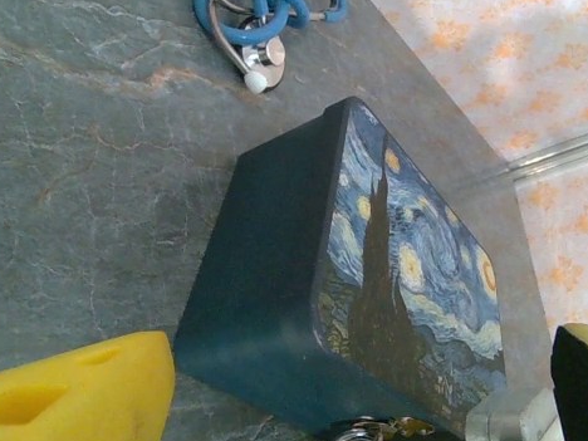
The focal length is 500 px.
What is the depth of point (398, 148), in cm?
26.2
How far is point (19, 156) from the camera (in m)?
0.172
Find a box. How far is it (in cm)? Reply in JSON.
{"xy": [278, 282], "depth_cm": 17.8}
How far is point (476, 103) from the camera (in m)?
0.756
